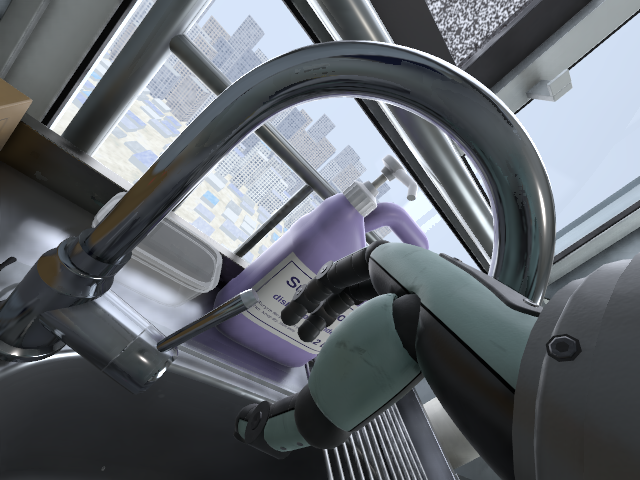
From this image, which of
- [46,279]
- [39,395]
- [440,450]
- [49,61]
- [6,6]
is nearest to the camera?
[46,279]

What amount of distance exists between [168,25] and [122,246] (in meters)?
0.292

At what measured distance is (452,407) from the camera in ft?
0.189

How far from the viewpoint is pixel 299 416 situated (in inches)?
3.28

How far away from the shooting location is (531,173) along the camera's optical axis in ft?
0.405

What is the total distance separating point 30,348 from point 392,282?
0.253m

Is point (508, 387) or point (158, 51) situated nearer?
point (508, 387)

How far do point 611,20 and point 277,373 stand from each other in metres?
0.735

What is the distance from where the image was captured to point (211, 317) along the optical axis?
206 mm

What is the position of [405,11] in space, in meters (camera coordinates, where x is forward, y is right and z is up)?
(0.414, 0.123, 0.329)

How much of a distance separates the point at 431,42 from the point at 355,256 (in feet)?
1.525

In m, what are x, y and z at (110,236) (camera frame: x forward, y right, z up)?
(0.171, -0.125, 0.002)

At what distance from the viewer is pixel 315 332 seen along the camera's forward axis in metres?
0.165

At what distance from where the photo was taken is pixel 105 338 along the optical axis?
19.0cm

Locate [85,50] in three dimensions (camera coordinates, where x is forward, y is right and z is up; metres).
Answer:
(0.359, -0.293, 0.237)

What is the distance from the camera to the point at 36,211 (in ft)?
0.914

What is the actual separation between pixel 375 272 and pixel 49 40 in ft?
1.626

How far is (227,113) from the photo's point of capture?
5.73 inches

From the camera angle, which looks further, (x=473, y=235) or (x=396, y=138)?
(x=473, y=235)

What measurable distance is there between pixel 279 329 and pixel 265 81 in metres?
0.292

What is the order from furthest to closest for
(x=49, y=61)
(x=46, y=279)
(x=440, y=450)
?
(x=440, y=450)
(x=49, y=61)
(x=46, y=279)

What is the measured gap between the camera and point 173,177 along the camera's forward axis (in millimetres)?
158

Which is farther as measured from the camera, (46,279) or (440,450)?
(440,450)
